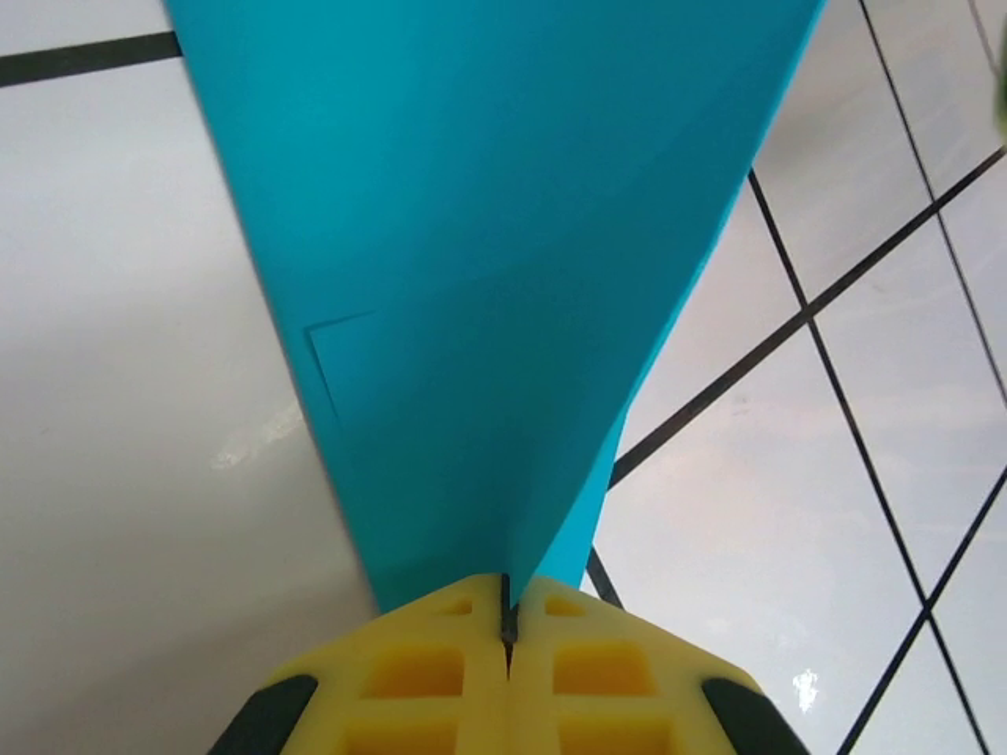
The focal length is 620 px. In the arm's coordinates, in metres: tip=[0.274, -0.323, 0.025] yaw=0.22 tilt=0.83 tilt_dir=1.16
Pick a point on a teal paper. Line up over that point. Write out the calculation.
Teal paper: at (483, 192)
Where the gripper would land: (455, 592)
Error right in the picture ≈ 0.004 m
Error up in the picture ≈ 0.075 m
Picture right, in the arm's axes = (cos(yaw), sin(yaw)) = (cos(0.22), sin(0.22)) = (0.976, 0.218)
Picture up, in the arm's axes = (-sin(yaw), cos(yaw)) = (-0.218, 0.976)
Move = error right × picture right + error up × picture up = 0.004 × (0.976, 0.218) + 0.075 × (-0.218, 0.976) = (-0.012, 0.074) m
Target = tip + move = (0.274, -0.323) + (-0.012, 0.074) = (0.262, -0.249) m
Distance to move = √((-0.012)² + 0.074²) = 0.075 m
Lined up before the move (within 0.02 m)? 0.075 ≥ 0.02, so no
